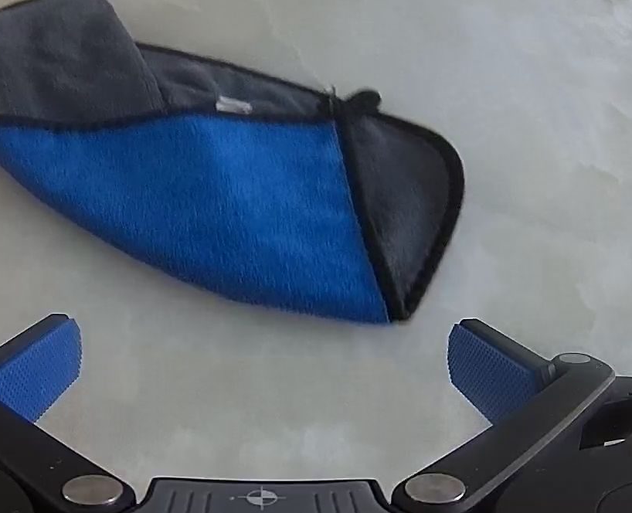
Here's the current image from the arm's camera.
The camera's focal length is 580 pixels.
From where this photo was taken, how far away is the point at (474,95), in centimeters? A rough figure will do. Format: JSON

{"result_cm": 39}

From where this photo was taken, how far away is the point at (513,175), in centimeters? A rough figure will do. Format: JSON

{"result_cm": 35}

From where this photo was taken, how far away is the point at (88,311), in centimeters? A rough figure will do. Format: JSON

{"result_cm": 28}

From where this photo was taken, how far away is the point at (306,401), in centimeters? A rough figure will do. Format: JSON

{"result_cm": 27}

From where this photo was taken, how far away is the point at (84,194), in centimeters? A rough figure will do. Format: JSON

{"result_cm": 30}

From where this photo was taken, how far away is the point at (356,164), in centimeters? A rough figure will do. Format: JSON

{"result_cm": 33}

